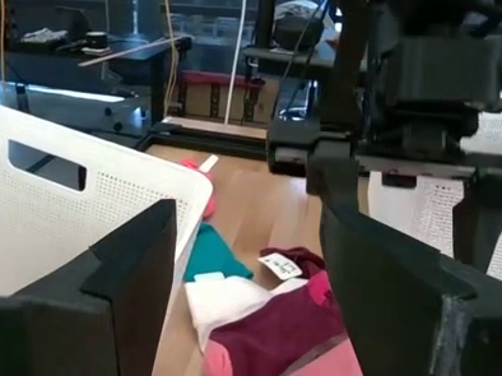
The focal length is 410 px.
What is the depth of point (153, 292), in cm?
8.1
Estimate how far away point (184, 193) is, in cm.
31.3
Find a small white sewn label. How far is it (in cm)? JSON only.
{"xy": [278, 263], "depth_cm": 51.3}
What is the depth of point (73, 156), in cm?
33.7
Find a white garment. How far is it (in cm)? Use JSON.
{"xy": [224, 300], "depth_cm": 45.2}
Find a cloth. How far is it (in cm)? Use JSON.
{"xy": [213, 259], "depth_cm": 53.6}
